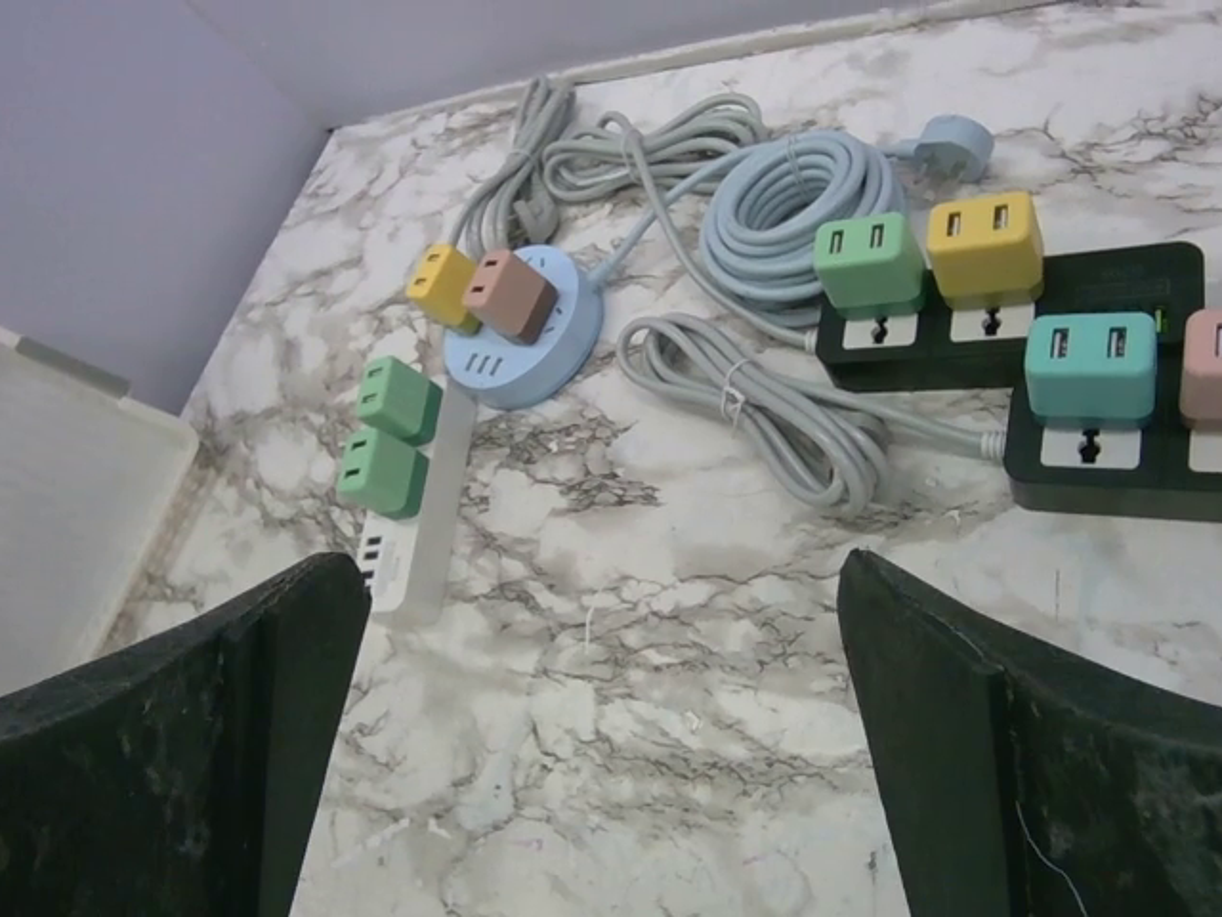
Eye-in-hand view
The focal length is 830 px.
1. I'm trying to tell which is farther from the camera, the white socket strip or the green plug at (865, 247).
white socket strip
